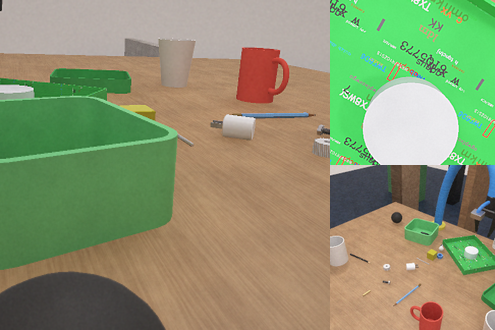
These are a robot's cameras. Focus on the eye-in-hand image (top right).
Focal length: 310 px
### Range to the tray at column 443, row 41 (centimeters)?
I'd say 22.8 centimeters.

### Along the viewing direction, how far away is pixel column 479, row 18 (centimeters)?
22.7 centimeters from the camera.

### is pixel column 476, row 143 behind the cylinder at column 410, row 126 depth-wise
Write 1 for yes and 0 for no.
1

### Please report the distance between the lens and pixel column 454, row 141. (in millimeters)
It's about 205 millimeters away.

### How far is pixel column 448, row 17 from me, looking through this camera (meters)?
0.226 meters.

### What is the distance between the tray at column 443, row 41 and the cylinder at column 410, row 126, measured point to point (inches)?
Approximately 2.6 inches.

